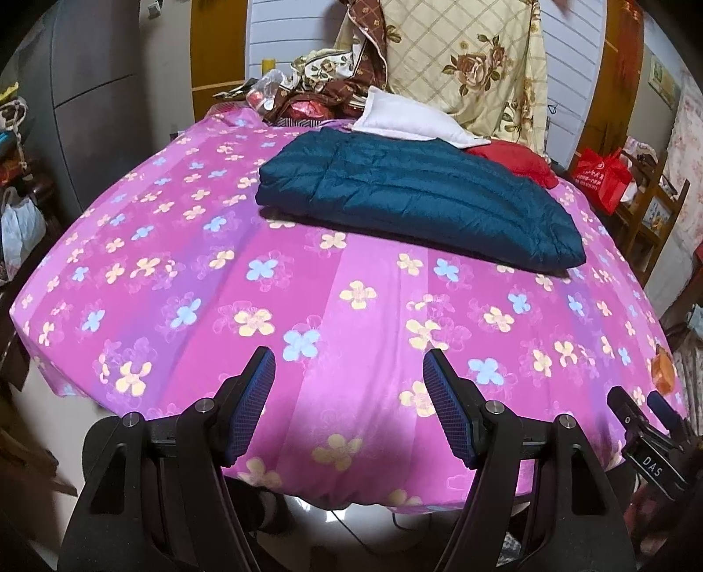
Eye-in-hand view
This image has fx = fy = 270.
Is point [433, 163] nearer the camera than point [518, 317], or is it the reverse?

point [518, 317]

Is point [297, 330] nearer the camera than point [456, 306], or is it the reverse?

point [297, 330]

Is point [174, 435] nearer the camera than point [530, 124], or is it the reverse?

point [174, 435]

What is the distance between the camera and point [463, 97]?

~0.806 meters

